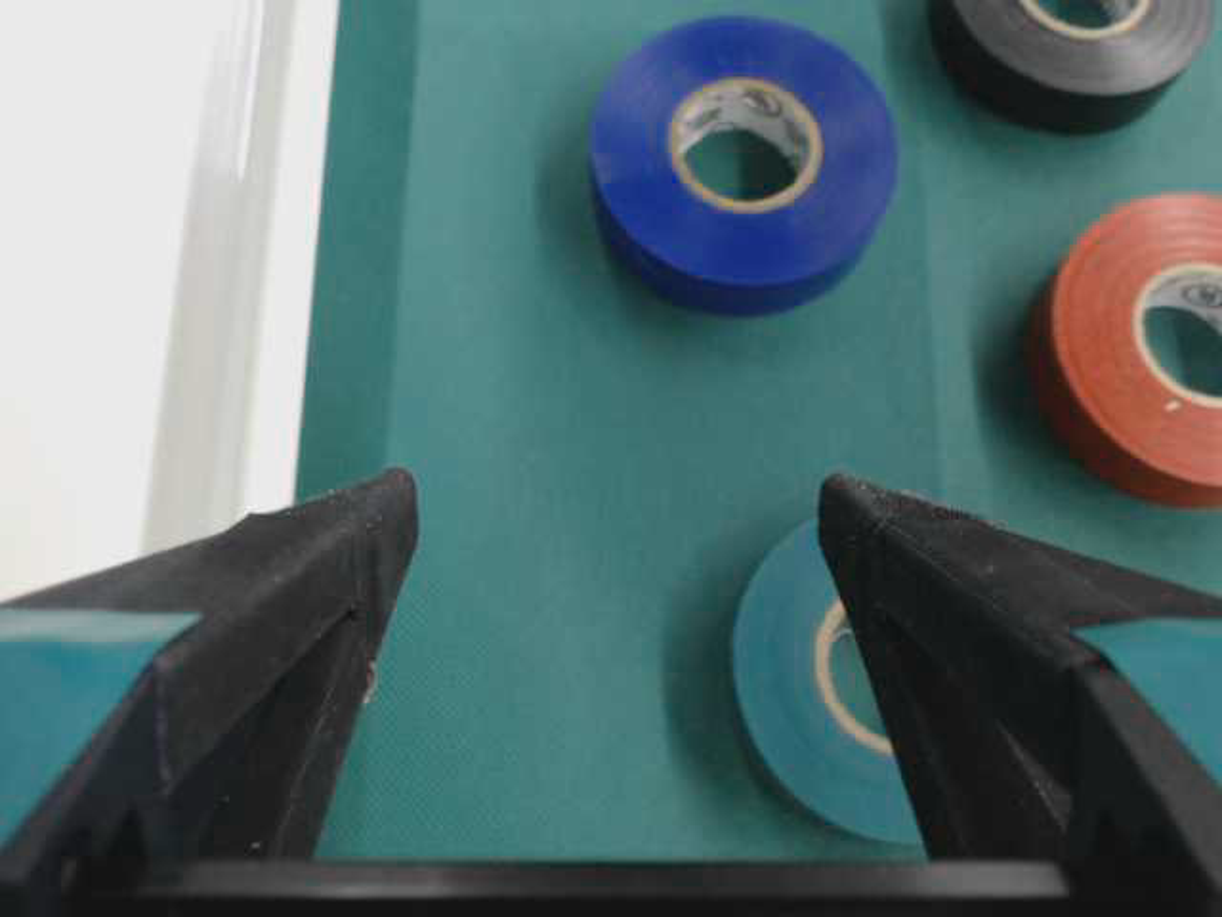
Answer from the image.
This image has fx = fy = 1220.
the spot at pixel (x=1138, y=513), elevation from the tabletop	0 cm
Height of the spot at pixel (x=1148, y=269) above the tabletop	2 cm
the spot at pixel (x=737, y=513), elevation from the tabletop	0 cm
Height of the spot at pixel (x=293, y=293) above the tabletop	5 cm
